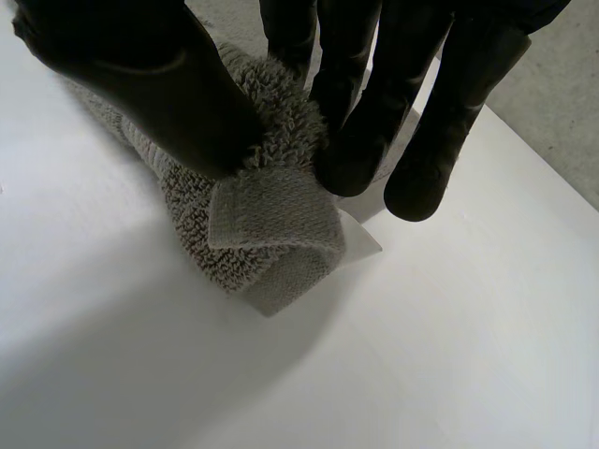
please estimate depth for the towel @ [271, 234]
Use cm. -> 11.3
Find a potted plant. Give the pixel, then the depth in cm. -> no potted plant in view
